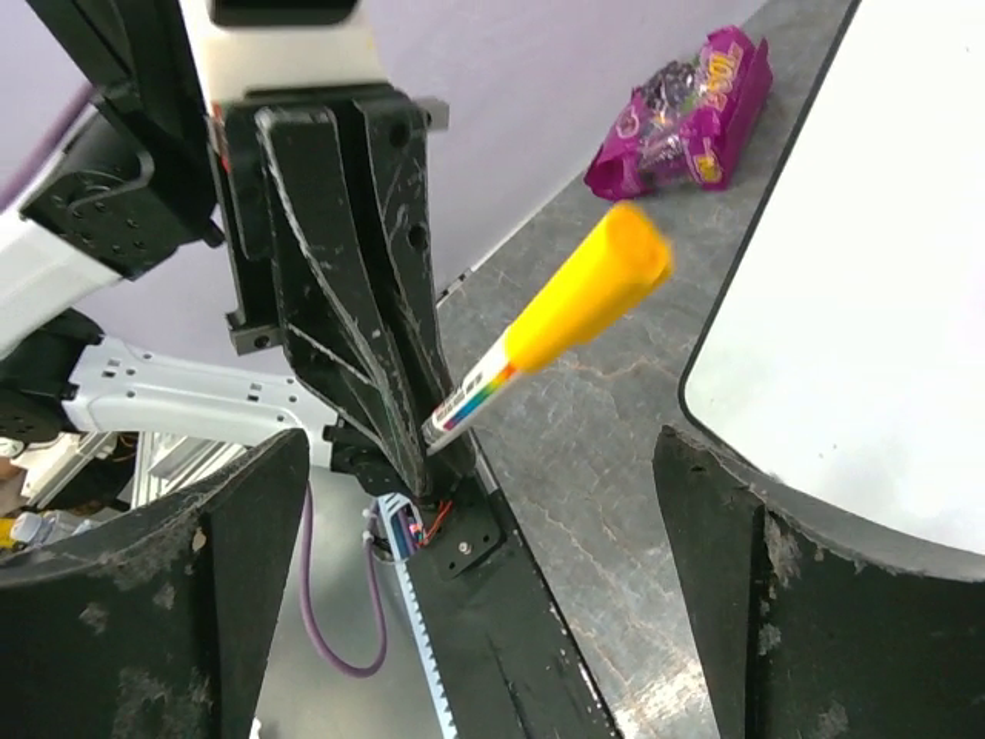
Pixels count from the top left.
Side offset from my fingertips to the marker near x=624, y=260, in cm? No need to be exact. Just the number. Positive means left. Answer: -2
